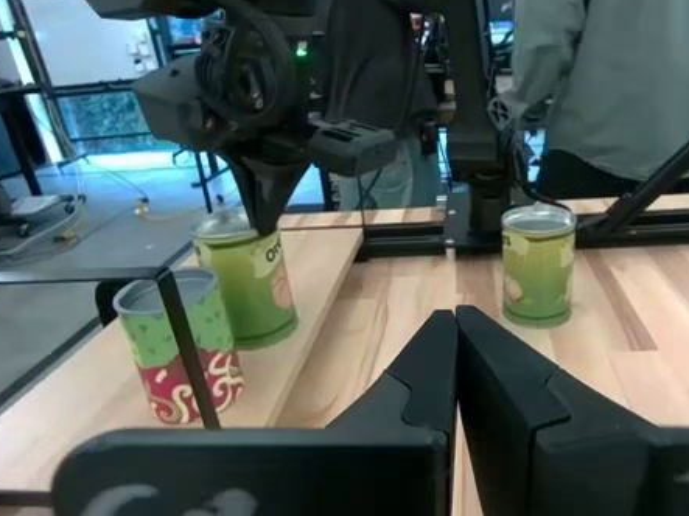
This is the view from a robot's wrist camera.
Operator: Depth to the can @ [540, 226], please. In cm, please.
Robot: approximately 45.6 cm
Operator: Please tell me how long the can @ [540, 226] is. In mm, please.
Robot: approximately 116 mm
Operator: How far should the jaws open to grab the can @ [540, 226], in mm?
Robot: approximately 62 mm
